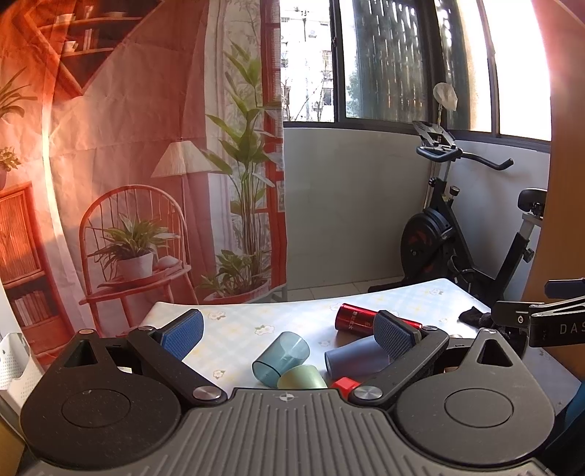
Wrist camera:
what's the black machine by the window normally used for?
It's an exercise bike, used for indoor cycling workouts.

How distant is the pale green cup at (301, 378) from the spot at (255, 322), in centimeters? Roughly is fine. Spell it out.
Twenty-eight centimetres.

Depth of the spot at (255, 322) from the viewer, in centimeters? Roughly is fine. Spell it out.
Sixty-one centimetres.

What's the range from the camera to the surface at (94, 60), in centimeters? Roughly is fine. Spell it out.
Fifty-four centimetres.

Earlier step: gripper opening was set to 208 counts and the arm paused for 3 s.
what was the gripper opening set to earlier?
The gripper opening was set to 208 counts.

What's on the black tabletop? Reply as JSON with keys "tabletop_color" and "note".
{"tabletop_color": "white", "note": "The tabletop is white, not black; cup-like items and red objects are on it."}

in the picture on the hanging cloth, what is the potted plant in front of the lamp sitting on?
a chair

